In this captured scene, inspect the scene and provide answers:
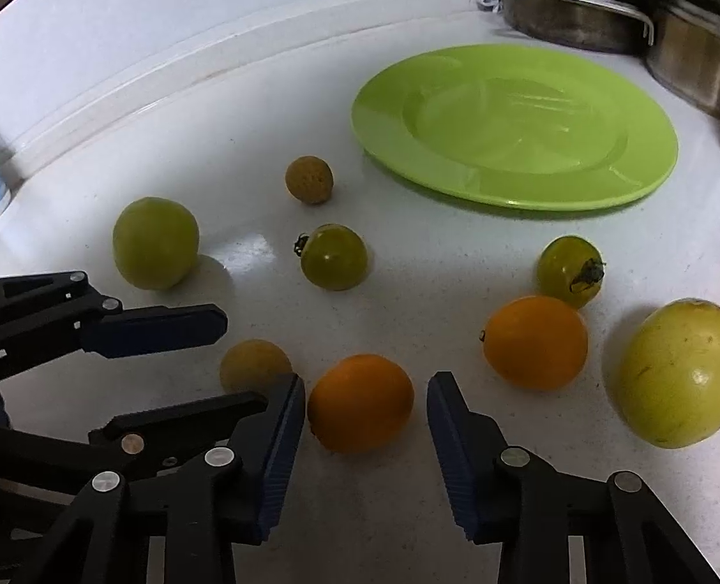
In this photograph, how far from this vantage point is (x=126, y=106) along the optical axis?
0.409m

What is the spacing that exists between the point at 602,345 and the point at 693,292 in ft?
0.210

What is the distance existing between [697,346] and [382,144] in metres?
0.187

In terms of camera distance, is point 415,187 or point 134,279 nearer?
point 134,279

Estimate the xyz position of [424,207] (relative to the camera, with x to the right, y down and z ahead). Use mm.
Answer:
(34, -44, 201)

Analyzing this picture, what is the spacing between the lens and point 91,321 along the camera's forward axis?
12.5 cm

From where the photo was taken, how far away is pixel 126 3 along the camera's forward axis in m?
0.319

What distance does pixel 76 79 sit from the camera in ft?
1.196

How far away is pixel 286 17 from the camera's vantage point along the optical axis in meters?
0.390

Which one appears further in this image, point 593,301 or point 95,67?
point 95,67

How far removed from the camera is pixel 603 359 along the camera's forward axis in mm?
132

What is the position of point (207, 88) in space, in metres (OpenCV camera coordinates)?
(-0.182, -0.240, 0.397)

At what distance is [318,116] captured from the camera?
28.6cm

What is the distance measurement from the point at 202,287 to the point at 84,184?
26.5 cm

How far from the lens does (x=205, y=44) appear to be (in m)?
0.391

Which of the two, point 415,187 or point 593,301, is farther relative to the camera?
point 415,187

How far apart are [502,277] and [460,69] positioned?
0.687 ft

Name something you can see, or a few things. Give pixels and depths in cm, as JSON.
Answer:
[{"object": "orange", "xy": [359, 403], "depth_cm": 10.8}]
